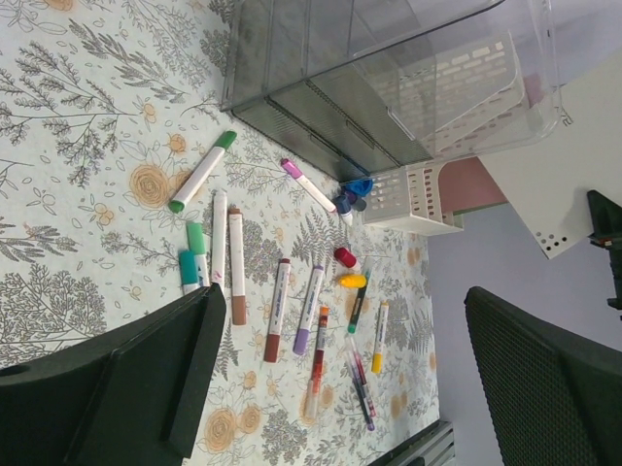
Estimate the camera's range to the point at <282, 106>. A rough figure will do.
Somewhere near 45 centimetres.
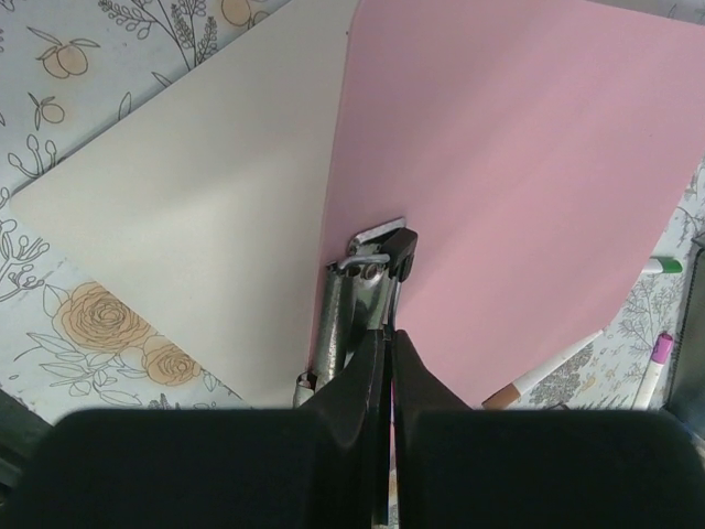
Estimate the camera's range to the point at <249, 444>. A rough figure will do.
Somewhere near 3 centimetres.
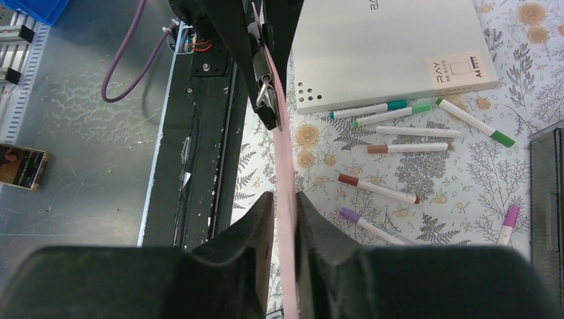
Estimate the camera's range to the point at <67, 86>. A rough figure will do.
Somewhere near 61 centimetres.
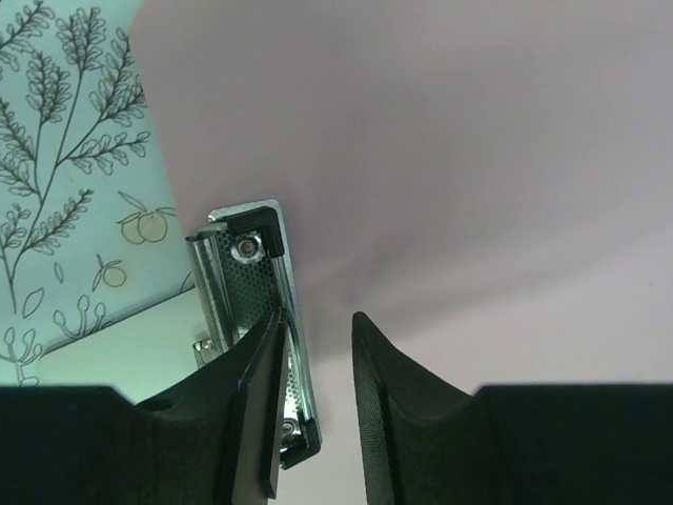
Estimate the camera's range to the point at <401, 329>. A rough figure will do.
Somewhere near 17 centimetres.
